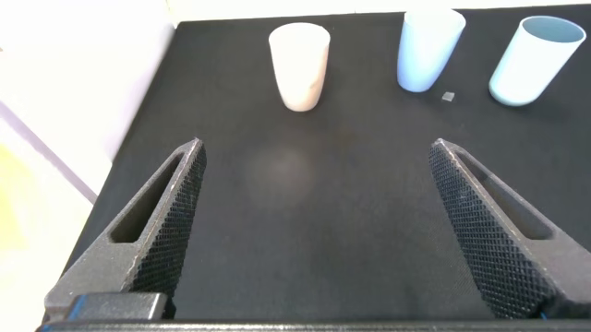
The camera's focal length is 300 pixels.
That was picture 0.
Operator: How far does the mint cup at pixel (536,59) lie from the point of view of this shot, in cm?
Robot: 42.2 cm.
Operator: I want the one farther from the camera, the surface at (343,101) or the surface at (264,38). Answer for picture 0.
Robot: The surface at (264,38).
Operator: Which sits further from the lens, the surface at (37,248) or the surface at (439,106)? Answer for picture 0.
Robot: The surface at (439,106).
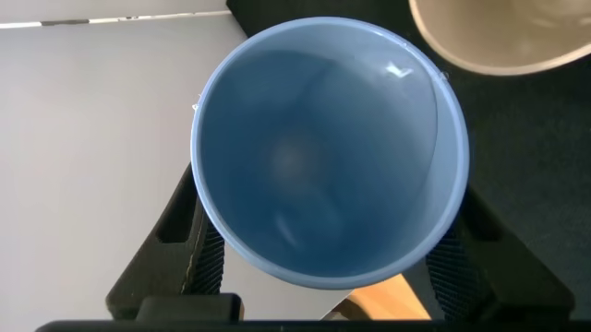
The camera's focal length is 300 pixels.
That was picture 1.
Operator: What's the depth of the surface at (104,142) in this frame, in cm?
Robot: 32.3 cm.
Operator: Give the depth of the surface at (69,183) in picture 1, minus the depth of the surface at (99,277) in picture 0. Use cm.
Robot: 22.7 cm.
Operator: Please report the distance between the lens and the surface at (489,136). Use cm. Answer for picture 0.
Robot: 46.5 cm.
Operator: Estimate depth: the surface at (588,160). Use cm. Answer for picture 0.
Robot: 44.4 cm.
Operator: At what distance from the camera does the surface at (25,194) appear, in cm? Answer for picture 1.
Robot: 27.6 cm.
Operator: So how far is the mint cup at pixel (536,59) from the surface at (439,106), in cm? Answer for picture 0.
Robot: 13.8 cm.
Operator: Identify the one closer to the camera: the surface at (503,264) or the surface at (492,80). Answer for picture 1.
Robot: The surface at (503,264).
